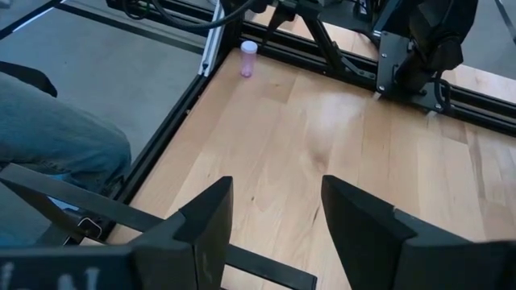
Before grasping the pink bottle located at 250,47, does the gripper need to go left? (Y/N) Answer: Y.
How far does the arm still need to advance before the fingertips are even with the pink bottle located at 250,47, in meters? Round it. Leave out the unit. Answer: 0.38
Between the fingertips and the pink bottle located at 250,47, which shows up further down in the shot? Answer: The fingertips.
